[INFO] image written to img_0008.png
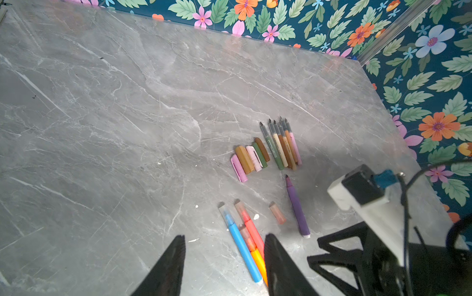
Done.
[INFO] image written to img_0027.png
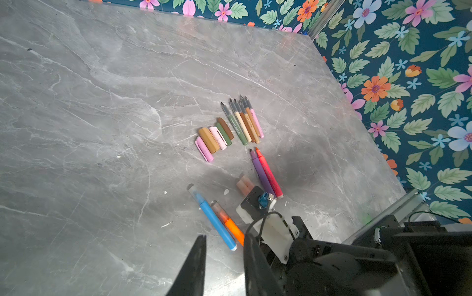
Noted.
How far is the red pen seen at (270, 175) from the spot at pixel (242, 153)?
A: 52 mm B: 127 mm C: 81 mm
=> C: 81 mm
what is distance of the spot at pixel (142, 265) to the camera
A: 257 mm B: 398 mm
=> A: 257 mm
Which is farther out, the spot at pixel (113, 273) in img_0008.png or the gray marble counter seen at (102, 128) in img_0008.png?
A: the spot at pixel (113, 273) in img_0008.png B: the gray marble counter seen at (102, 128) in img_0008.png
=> B: the gray marble counter seen at (102, 128) in img_0008.png
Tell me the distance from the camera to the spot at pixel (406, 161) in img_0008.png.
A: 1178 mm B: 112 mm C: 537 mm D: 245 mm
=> C: 537 mm
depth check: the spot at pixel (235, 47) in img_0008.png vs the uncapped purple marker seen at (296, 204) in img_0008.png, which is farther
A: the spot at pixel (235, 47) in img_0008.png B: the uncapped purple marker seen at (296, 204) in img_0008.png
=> A: the spot at pixel (235, 47) in img_0008.png
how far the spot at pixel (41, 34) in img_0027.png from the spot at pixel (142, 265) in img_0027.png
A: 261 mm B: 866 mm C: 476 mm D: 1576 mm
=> C: 476 mm
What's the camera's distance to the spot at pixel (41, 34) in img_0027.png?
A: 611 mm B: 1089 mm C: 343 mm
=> C: 343 mm
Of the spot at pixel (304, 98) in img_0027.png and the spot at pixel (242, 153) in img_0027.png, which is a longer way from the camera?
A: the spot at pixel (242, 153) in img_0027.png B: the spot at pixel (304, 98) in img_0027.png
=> B: the spot at pixel (304, 98) in img_0027.png
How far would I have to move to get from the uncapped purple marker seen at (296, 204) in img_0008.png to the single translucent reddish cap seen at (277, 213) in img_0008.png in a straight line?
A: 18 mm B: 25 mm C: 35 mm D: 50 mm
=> D: 50 mm
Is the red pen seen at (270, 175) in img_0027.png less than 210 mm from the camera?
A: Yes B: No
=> B: No
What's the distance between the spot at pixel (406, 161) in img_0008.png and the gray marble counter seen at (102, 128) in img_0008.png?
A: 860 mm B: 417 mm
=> A: 860 mm
